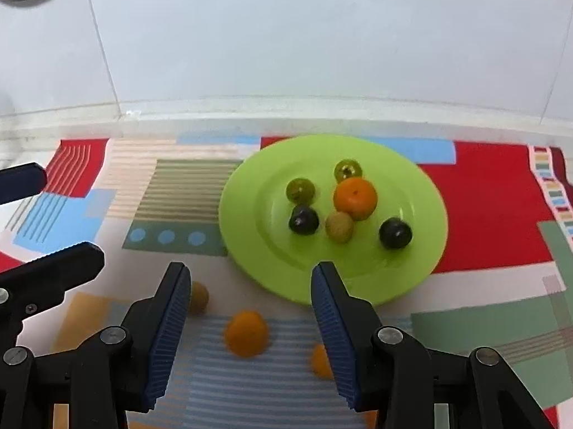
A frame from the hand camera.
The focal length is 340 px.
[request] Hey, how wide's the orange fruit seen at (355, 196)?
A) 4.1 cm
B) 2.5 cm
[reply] A) 4.1 cm
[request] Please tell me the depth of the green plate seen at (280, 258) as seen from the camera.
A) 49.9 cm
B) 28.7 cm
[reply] B) 28.7 cm
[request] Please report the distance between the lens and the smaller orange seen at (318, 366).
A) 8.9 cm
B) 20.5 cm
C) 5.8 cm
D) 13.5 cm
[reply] B) 20.5 cm
